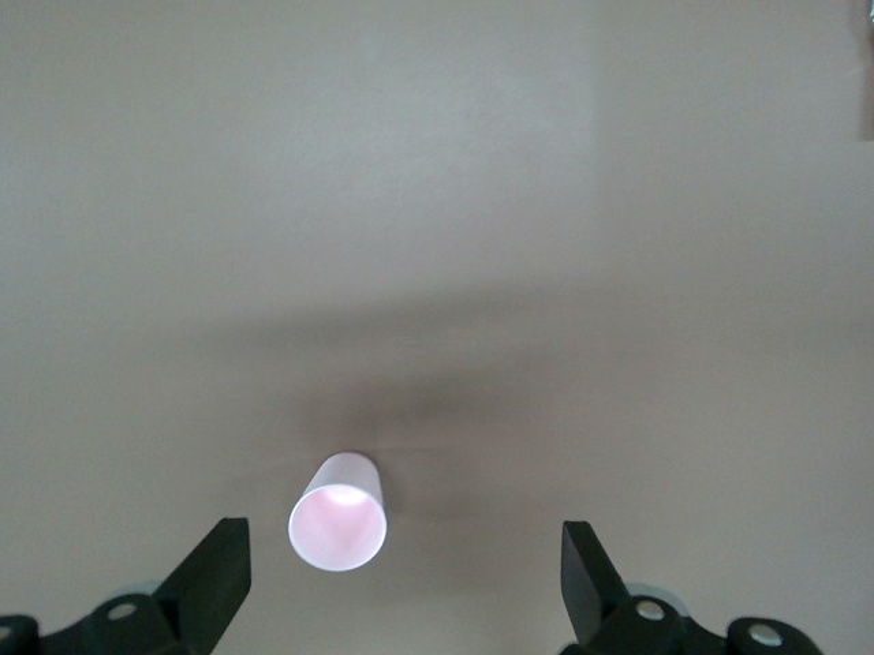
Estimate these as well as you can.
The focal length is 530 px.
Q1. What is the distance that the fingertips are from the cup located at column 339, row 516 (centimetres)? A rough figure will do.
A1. Looks like 34 centimetres.

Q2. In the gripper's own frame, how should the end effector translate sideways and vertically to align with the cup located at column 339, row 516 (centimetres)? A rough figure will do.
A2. The gripper should go 8 centimetres to the left and 13 centimetres down.

